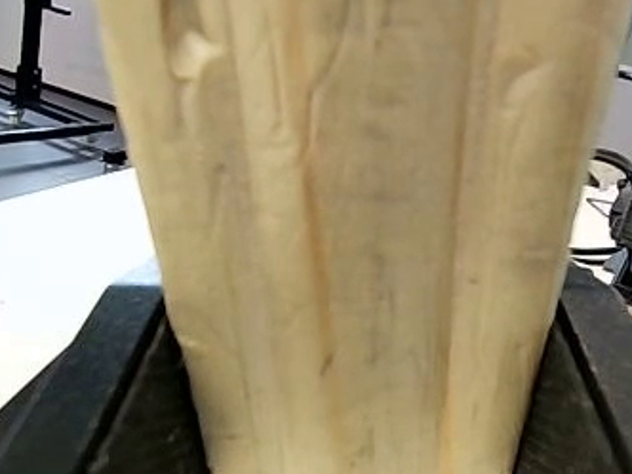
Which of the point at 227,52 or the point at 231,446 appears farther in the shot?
the point at 231,446

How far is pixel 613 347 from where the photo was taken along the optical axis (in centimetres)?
5.9

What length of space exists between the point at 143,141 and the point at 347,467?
0.045 meters

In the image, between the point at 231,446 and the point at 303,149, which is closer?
the point at 303,149

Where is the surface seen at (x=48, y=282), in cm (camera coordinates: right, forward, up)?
(-19.1, 44.3, -3.2)

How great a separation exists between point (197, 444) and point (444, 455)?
30 mm

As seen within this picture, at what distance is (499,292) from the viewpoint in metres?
0.057

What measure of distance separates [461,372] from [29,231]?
20.08 inches

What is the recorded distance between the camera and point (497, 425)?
6.7cm

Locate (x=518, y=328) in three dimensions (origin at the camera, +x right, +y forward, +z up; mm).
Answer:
(21, 60, -10)

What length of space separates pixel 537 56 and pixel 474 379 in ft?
0.114

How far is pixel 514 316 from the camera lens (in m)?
0.058

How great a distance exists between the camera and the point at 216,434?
0.239 feet

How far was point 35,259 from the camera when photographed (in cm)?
46.7

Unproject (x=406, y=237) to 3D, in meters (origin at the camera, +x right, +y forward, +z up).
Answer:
(0.009, 0.055, 0.000)

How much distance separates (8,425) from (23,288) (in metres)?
0.414

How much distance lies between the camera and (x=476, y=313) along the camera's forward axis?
0.058 m

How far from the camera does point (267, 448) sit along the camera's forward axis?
72mm

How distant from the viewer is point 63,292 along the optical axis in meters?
0.436

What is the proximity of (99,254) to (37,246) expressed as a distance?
0.046 meters
